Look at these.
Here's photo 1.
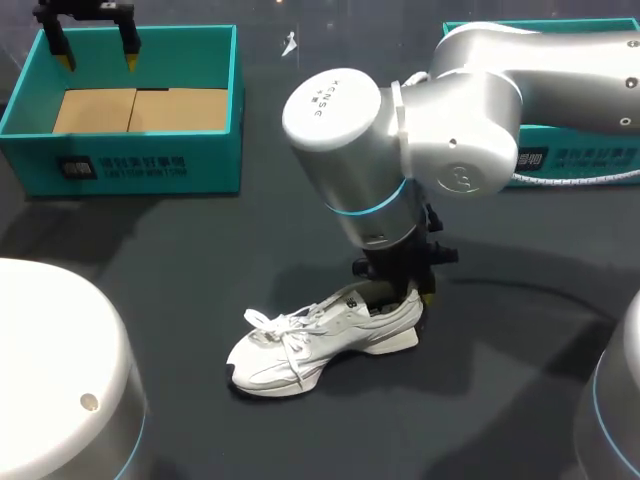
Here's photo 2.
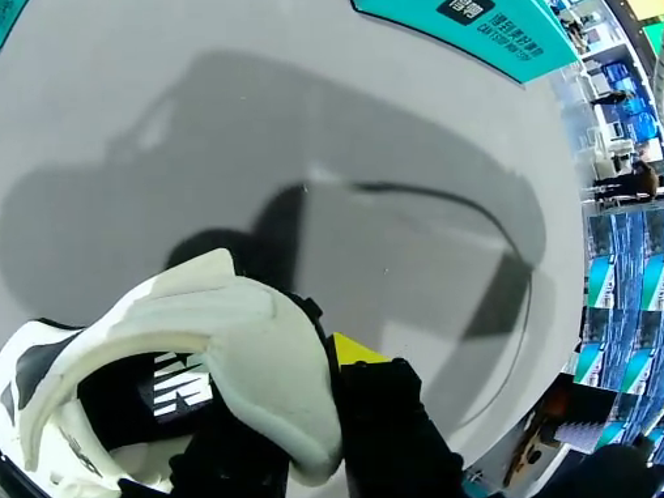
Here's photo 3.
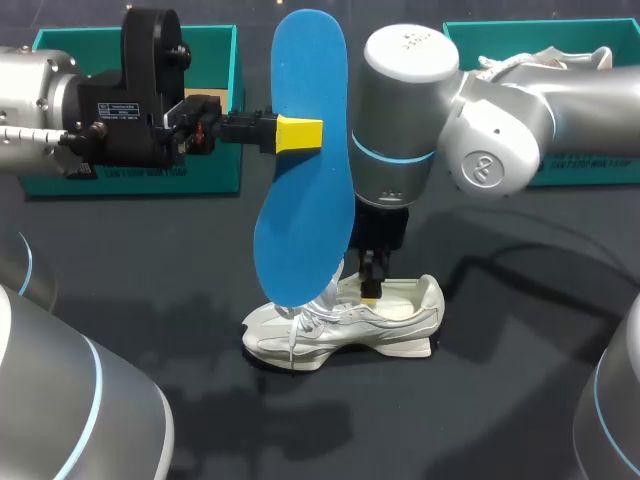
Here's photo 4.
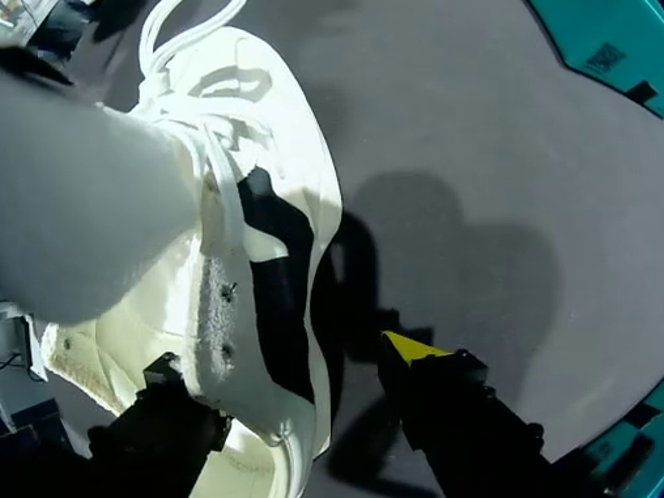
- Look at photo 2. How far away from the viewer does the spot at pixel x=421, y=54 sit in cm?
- 24.4cm
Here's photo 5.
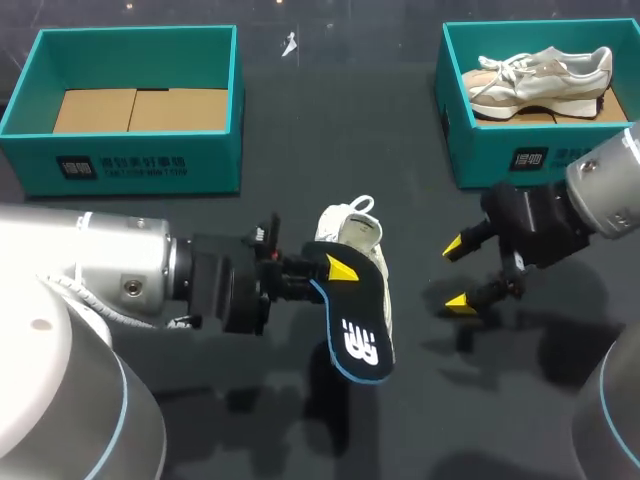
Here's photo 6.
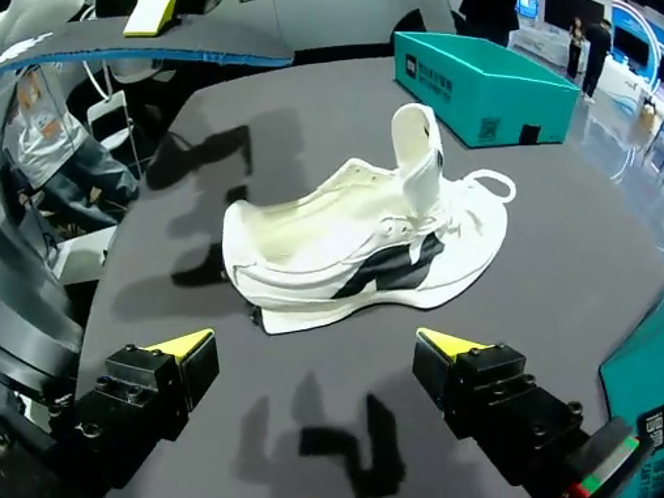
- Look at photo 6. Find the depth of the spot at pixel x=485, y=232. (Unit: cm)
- 24.1cm
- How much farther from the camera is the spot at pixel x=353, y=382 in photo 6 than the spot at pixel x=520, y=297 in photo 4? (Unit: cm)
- 6.7cm
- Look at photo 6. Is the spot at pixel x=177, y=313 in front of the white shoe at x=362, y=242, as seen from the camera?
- Nope
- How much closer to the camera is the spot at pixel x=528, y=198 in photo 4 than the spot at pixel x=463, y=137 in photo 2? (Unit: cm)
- 10.5cm
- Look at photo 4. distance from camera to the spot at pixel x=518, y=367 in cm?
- 15.4cm
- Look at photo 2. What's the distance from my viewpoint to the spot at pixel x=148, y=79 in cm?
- 13.8cm
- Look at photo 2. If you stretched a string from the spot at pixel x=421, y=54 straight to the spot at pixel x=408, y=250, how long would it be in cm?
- 22.2cm
